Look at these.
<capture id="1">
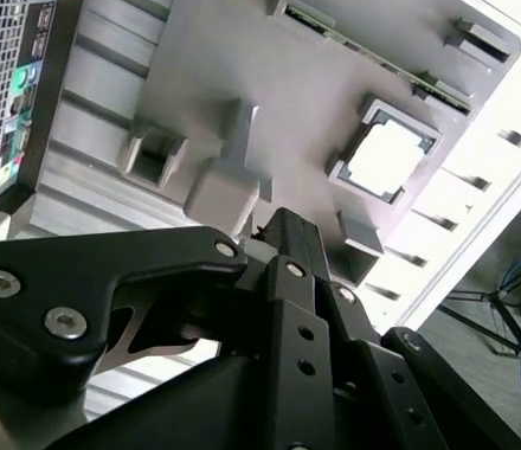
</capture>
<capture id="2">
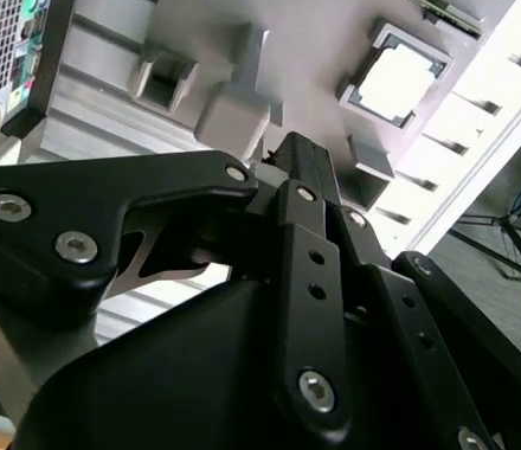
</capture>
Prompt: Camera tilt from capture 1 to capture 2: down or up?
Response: down

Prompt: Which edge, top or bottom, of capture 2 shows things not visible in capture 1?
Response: bottom

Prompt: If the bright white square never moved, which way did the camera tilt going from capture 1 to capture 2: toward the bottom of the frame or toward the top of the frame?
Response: toward the bottom of the frame

